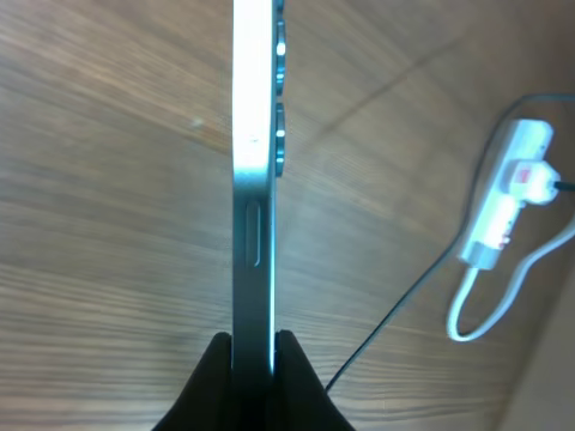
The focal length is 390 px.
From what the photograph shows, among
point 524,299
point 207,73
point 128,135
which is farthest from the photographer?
point 524,299

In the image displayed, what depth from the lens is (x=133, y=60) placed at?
246 mm

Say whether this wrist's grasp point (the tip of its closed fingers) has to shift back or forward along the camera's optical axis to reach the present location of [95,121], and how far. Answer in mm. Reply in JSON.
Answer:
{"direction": "forward", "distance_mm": 148}

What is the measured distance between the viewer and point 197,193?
11.69 inches

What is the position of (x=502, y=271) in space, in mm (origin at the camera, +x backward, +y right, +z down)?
(-628, 332, 86)

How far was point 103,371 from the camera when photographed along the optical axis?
0.953 ft

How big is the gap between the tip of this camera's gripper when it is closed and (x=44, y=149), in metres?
0.210

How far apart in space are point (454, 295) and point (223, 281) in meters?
0.373

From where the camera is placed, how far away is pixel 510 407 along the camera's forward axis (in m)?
0.809

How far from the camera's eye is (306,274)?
0.386 m

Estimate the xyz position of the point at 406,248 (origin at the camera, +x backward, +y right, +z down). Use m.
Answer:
(-0.471, 0.139, 0.039)

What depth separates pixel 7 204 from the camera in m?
0.225

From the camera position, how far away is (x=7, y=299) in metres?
0.238

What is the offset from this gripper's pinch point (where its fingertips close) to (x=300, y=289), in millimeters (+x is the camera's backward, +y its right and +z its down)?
(-293, 21, 39)

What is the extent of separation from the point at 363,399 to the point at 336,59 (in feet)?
1.342

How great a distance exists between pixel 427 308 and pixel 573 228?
39.3cm

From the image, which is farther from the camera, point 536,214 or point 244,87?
point 536,214

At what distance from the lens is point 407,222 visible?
45.8 cm

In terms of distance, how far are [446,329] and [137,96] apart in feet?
1.713

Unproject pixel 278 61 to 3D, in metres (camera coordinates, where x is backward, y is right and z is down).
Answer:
(-0.074, -0.002, -0.029)

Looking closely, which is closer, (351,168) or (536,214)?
(351,168)

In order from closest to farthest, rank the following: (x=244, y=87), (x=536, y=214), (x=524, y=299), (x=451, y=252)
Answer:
1. (x=244, y=87)
2. (x=451, y=252)
3. (x=536, y=214)
4. (x=524, y=299)

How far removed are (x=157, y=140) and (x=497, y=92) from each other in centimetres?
42.6

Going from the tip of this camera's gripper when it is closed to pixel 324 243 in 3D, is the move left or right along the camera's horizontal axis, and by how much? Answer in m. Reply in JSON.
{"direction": "right", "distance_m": 0.044}

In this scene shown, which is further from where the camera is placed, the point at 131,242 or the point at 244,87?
the point at 131,242

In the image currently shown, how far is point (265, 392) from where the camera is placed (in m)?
0.074

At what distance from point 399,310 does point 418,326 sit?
0.188 ft
